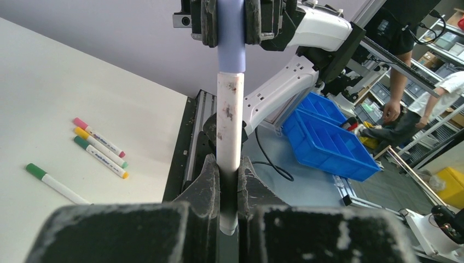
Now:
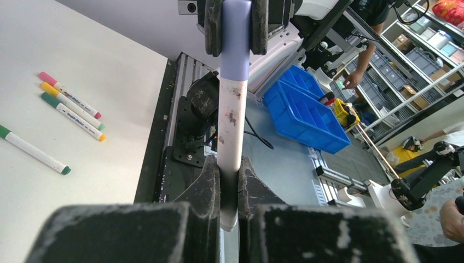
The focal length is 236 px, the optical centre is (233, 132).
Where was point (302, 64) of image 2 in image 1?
[322, 91]
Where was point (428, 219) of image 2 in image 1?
out of view
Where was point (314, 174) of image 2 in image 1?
[341, 204]
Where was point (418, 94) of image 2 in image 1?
[456, 111]
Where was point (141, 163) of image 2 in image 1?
[162, 198]
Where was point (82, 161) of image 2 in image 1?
[106, 198]
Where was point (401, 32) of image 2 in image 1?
[426, 50]
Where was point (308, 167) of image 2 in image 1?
[334, 197]
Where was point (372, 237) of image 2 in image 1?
on the gripper
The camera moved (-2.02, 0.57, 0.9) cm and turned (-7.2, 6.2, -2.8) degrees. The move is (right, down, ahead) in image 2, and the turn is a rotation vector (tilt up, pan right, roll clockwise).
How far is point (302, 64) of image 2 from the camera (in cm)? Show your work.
In image 1: (322, 91)
Lens distortion: small
Without the rotation = (322, 91) rotated by (7.2, -6.2, 2.8) degrees = (299, 65)
Disparity in x = 299 - 302 = -3 px, too small to triangulate
Estimated depth ~ 139.5 cm
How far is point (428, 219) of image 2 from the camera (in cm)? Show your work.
In image 1: out of view, so can't triangulate
Estimated depth ~ 161.5 cm
